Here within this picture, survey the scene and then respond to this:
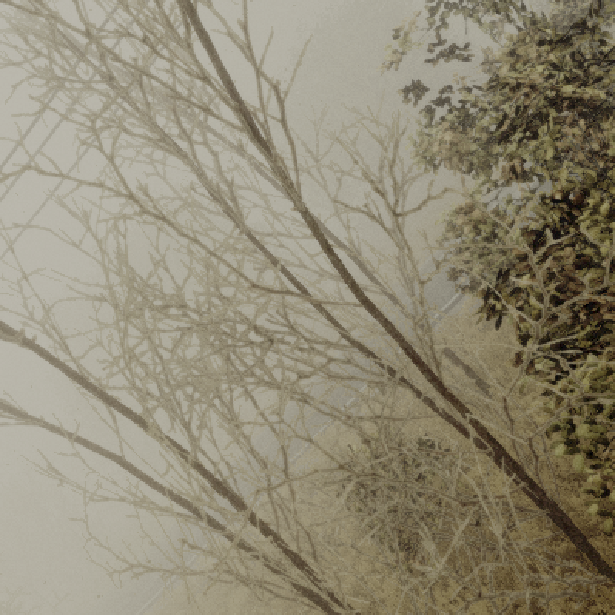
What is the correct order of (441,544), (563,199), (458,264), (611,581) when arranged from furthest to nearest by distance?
1. (441,544)
2. (611,581)
3. (563,199)
4. (458,264)

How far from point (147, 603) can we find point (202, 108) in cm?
2210

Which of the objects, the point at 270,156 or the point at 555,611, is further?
the point at 555,611

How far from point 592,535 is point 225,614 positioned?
10.1m

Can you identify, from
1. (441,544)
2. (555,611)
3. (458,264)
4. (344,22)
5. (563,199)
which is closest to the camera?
(458,264)

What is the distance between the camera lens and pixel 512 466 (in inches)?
207

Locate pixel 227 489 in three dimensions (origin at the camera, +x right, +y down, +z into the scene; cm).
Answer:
(-89, 191, 540)

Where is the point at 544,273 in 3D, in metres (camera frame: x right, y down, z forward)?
(2.21, -0.36, 4.86)

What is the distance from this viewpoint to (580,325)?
18.3 feet

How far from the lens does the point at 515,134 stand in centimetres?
486

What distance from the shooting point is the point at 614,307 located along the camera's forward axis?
4719mm

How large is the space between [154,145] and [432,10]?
13.8 feet

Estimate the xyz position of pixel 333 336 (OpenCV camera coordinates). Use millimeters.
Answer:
(1385, 1526, 29376)

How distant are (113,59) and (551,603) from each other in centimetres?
684

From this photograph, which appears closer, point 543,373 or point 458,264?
point 458,264

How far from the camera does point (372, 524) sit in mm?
7397

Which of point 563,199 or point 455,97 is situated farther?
point 455,97

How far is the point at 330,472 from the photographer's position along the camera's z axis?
4177 mm

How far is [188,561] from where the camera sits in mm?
19755

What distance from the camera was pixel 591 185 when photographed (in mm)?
4615
